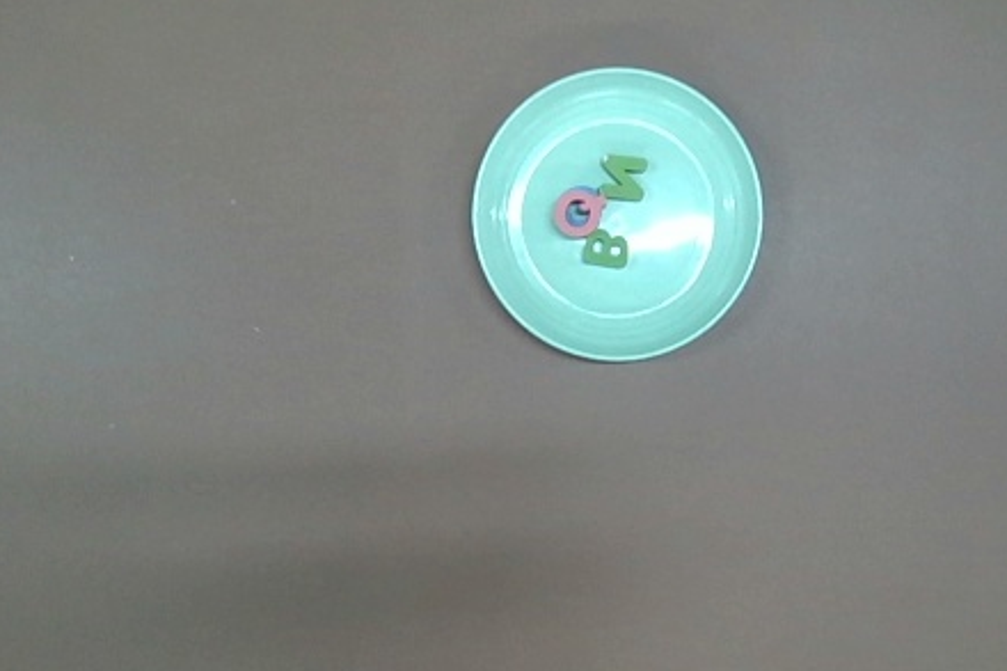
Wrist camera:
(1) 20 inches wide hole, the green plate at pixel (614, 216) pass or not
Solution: yes
